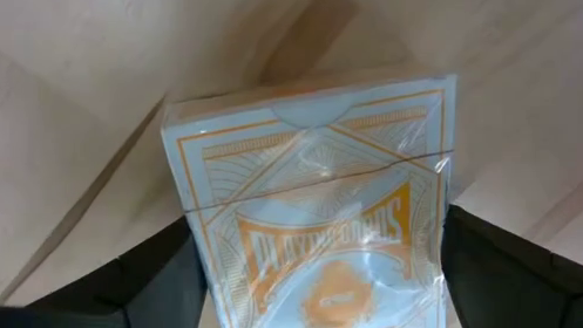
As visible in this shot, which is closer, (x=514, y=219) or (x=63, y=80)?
(x=63, y=80)

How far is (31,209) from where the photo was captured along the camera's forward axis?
7.8 centimetres

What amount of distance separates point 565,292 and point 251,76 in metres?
0.065

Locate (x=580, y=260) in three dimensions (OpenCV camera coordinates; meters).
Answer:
(0.080, 0.027, 0.104)

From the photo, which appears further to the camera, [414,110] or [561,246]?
[561,246]

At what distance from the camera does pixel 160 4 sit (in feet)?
0.211

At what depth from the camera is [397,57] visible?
0.073m

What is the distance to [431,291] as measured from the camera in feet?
0.297

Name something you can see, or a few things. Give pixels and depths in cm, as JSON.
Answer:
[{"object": "card pack", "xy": [313, 219], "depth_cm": 7.8}]

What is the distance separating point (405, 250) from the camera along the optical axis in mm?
85

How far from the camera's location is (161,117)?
7.2cm

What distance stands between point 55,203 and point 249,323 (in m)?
0.049

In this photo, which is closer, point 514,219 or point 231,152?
point 231,152

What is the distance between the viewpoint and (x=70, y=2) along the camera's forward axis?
64 millimetres

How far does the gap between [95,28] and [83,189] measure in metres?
0.032

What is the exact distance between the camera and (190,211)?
7.4 cm

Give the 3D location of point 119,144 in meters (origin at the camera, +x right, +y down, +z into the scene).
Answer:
(-0.034, -0.004, 0.074)

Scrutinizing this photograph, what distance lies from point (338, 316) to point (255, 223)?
1.28 inches
